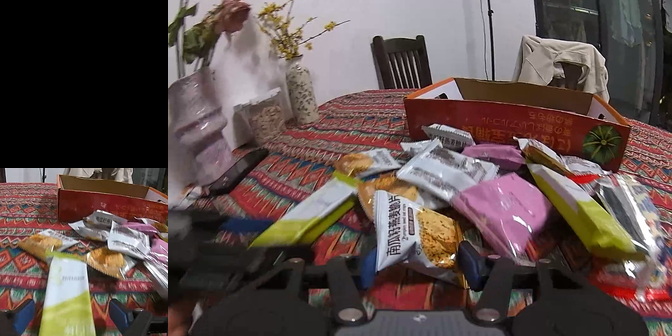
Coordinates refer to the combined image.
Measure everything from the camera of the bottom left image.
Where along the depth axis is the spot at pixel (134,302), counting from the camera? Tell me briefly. I'd estimate 7.5 inches.
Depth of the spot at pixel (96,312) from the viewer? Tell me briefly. About 6.7 inches.
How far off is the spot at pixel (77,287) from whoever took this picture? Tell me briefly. Estimated at 6.2 inches.
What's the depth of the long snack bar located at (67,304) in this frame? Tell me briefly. I'd say 5.5 inches.
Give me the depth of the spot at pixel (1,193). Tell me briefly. Around 19.9 inches.
